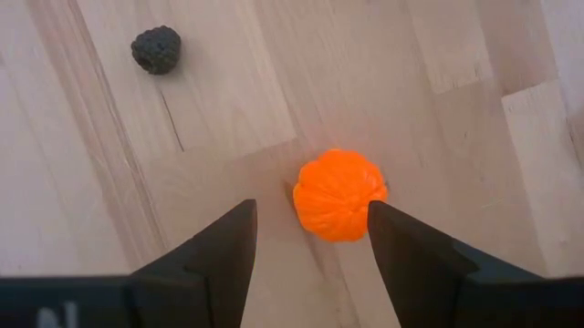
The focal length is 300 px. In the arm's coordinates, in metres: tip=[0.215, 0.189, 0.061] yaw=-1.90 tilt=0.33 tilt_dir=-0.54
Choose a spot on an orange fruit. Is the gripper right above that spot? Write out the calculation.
Orange fruit: pixel (339, 195)
Spot straight below the gripper: (304, 194)
Gap right in the image ≈ 0.018 m
Gap up in the image ≈ 0.001 m
Image right, in the arm's axes = (cos(yaw), sin(yaw)) = (cos(-1.90), sin(-1.90)) = (-0.323, -0.946)
Image up, in the arm's axes = (-sin(yaw), cos(yaw)) = (0.946, -0.323)
Move = gap right · image right + gap up · image up = 0.018 · (-0.323, -0.946) + 0.001 · (0.946, -0.323) = (-0.005, -0.017) m
New position = tip + move = (0.215, 0.189) + (-0.005, -0.017) = (0.210, 0.172) m
Length of the move = √((-0.005)² + (-0.017)²) = 0.018 m
Lined up (within 0.02 m)? 0.018 < 0.02, so yes
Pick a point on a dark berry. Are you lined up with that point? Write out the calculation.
Dark berry: pixel (156, 48)
Spot straight below the gripper: (304, 194)
Gap right in the image ≈ -0.076 m
Gap up in the image ≈ 0.075 m
Image right, in the arm's axes = (cos(yaw), sin(yaw)) = (cos(-1.90), sin(-1.90)) = (-0.323, -0.946)
Image up, in the arm's axes = (-sin(yaw), cos(yaw)) = (0.946, -0.323)
Move = gap right · image right + gap up · image up = -0.076 · (-0.323, -0.946) + 0.075 · (0.946, -0.323) = (0.095, 0.048) m
New position = tip + move = (0.215, 0.189) + (0.095, 0.048) = (0.310, 0.237) m
Length of the move = √(0.095² + 0.048²) = 0.106 m
Lined up (within 0.02 m)? 0.106 ≥ 0.02, so no
